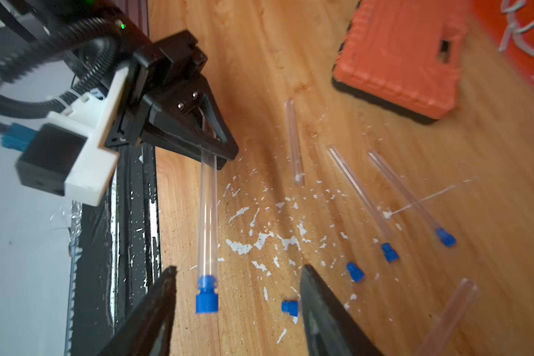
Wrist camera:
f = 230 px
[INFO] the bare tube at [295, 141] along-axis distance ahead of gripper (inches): 12
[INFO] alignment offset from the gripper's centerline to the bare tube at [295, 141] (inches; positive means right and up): [4, -3]
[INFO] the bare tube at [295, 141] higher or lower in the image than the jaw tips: higher
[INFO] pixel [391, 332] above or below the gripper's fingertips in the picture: below
